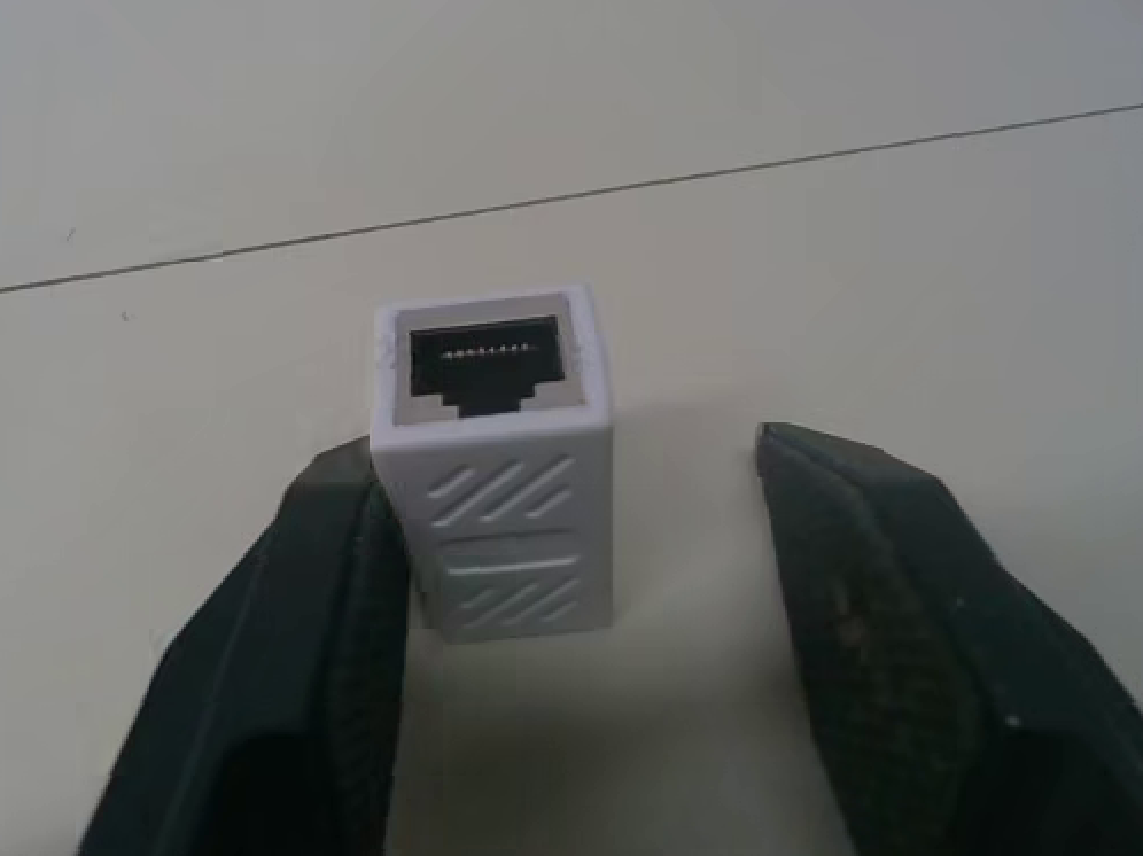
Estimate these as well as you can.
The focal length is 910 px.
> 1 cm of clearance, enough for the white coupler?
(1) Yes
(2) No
2
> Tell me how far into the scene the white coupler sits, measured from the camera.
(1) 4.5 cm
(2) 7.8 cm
2
